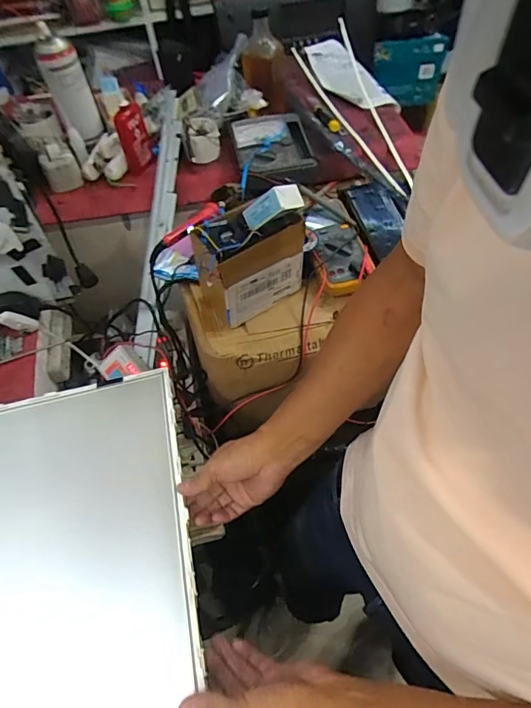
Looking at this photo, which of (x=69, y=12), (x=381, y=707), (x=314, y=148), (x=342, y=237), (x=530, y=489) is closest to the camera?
(x=530, y=489)

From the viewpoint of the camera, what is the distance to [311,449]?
1.597 ft

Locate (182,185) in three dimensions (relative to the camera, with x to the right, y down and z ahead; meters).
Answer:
(-0.141, -0.286, 0.764)

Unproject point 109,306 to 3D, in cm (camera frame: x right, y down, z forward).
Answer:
(-34.3, -10.5, 98.8)

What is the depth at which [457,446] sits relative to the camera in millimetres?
266

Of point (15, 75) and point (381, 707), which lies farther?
point (15, 75)

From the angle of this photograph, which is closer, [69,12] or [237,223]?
[237,223]

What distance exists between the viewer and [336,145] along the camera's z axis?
79.6cm

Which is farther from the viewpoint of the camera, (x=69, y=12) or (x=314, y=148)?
(x=69, y=12)

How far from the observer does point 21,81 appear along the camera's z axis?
1.684m

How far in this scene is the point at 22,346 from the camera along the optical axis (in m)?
0.711

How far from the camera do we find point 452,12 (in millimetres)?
1680

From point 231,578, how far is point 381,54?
69.72 inches

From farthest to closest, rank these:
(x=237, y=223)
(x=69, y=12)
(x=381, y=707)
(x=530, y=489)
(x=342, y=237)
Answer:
(x=69, y=12), (x=342, y=237), (x=237, y=223), (x=381, y=707), (x=530, y=489)

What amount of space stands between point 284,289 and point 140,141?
37.6cm

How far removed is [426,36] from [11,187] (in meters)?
1.642

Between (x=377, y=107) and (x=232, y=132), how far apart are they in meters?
0.296

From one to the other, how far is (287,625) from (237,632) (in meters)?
0.125

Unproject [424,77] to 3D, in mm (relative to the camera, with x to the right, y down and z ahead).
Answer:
(587, -1019, 1655)

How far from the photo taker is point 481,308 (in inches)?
9.42

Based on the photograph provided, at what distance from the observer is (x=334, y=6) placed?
4.683 feet

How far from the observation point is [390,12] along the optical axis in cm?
152.5

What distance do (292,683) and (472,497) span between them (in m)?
0.246
